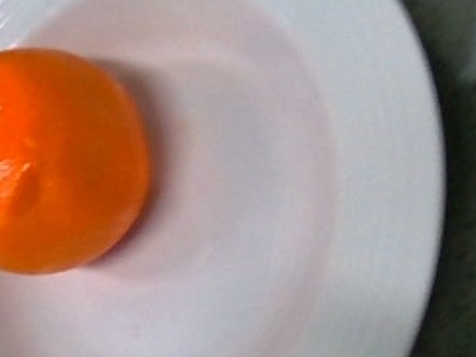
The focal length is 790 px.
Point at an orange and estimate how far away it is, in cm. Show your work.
Location: (36, 160)
Endpoints: (36, 50), (36, 273)
Span in the image = 273 − 50 = 223 px
Actual span ≈ 7.0 cm
Distance from the camera = focal length × actual span / span in the image = 790 × 7.0 / 223 = 24.8 cm
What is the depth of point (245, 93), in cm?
25.7
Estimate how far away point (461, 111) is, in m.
0.221
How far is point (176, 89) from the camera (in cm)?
27.2
